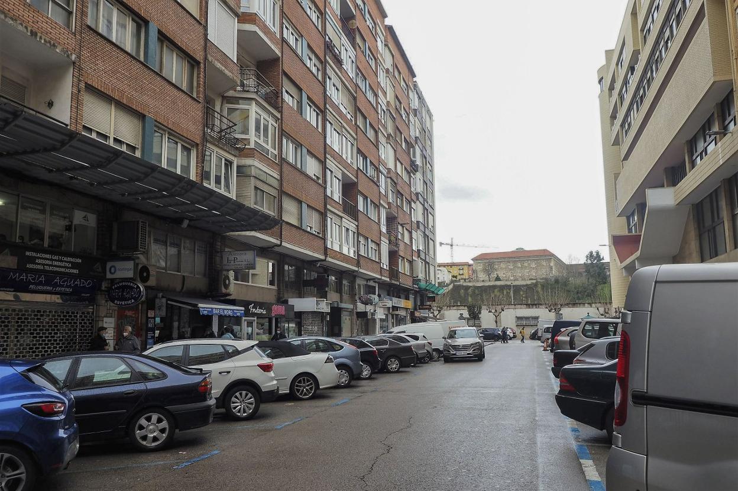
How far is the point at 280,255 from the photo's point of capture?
27.8 meters

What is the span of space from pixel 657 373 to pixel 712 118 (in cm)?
2253

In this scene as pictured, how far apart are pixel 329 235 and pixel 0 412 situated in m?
27.2

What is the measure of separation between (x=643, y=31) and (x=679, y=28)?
11.2 meters

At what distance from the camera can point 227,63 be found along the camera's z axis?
2216 centimetres

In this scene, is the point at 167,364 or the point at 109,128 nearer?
the point at 167,364

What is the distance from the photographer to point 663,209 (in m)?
27.5

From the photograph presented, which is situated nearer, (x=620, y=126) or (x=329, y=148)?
(x=329, y=148)

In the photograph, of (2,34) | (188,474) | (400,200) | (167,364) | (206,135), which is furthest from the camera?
(400,200)

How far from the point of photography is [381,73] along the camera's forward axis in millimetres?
48781

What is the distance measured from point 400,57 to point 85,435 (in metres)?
52.4

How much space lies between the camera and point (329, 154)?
33938mm

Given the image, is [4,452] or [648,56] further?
[648,56]

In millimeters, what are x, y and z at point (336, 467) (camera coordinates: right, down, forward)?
(-378, 2605, 7359)

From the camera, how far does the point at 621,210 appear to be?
1581 inches

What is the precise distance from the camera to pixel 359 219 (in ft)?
128

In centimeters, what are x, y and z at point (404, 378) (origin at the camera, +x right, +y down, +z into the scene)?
(116, 438, 2072)

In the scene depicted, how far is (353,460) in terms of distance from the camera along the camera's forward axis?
7730mm

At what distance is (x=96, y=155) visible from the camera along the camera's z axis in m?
13.1

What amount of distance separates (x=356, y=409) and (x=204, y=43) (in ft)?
45.3

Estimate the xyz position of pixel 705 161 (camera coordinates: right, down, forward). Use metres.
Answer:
(11.81, -2.93, 22.00)

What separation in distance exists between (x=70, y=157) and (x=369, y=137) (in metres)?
32.0

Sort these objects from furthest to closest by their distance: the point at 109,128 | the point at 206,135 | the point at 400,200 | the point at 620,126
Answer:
the point at 400,200
the point at 620,126
the point at 206,135
the point at 109,128
